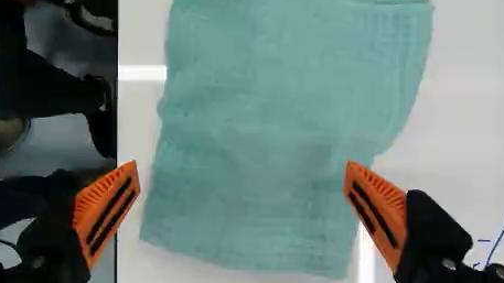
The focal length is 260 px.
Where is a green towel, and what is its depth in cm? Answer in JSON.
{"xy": [297, 60], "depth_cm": 19.1}
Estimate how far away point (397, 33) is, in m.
0.194
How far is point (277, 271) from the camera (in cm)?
19.7
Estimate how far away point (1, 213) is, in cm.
63.4
